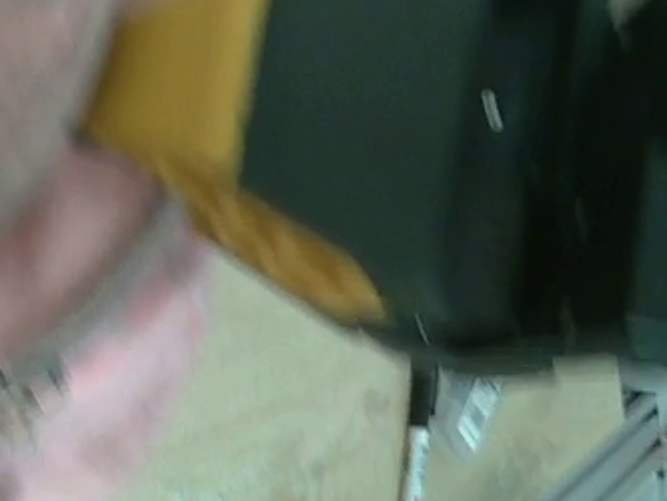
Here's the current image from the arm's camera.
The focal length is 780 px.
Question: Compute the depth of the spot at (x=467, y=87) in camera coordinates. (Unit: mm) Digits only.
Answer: 119

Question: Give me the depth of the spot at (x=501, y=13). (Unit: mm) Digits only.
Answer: 129

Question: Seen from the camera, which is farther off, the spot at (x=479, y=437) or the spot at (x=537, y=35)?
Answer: spot at (x=479, y=437)

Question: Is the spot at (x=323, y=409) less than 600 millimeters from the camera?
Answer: yep

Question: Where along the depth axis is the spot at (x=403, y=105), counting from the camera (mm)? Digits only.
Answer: 115

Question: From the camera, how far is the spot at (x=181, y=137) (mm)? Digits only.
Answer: 112

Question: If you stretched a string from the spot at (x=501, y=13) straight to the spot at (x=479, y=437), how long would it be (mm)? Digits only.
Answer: 378

